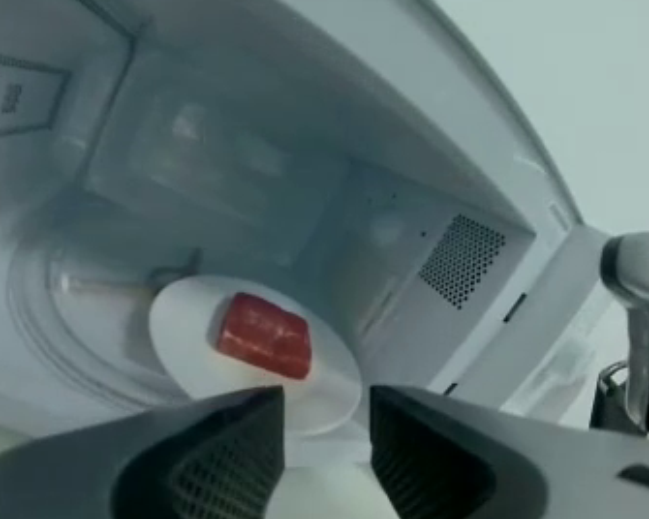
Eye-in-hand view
How far is the spot at 525,237 from me, looking through this camera (centimeters)?
15cm.
Report the point-to-point distance between the spot at 262,496 and the spot at 456,378. Answer in centimeters.
14cm.
Let me know the depth of the white plate at 192,322. Answer in centimeters.
17cm.
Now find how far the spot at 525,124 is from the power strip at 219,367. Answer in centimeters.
I can't see the power strip here.
